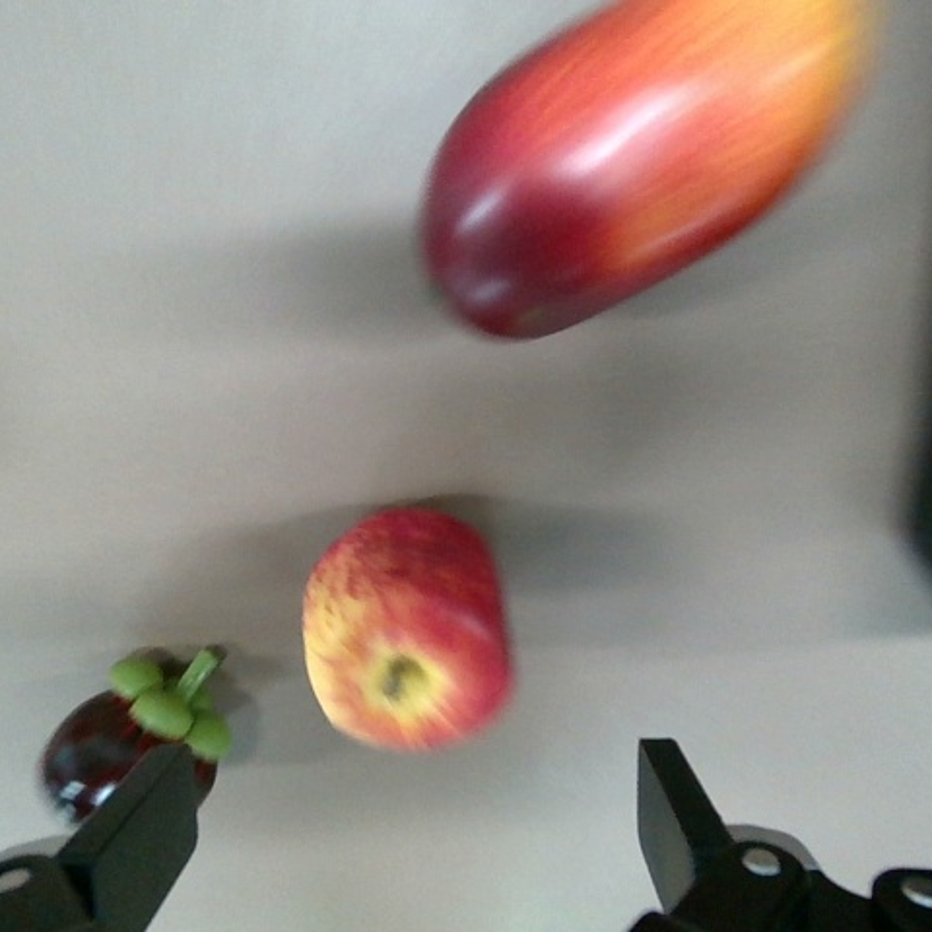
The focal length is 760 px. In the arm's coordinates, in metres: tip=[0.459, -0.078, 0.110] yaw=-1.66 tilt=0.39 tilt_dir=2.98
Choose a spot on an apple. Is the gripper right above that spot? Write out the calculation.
Apple: at (404, 610)
Going straight down, the gripper lands at: (438, 579)
Error right in the picture: about -0.010 m
Error up in the picture: about -0.005 m
Picture right, in the arm's axes = (cos(yaw), sin(yaw)) = (cos(-1.66), sin(-1.66)) = (-0.089, -0.996)
Picture up, in the arm's axes = (-sin(yaw), cos(yaw)) = (0.996, -0.089)
Move = error right * picture right + error up * picture up = -0.010 * (-0.089, -0.996) + (-0.005) * (0.996, -0.089) = (-0.004, 0.010) m
Goal = tip + move = (0.459, -0.078) + (-0.004, 0.010) = (0.455, -0.068) m
Length of the move = sqrt((-0.004)^2 + 0.010^2) = 0.011 m
Lined up (within 0.02 m)? 0.011 < 0.02, so yes
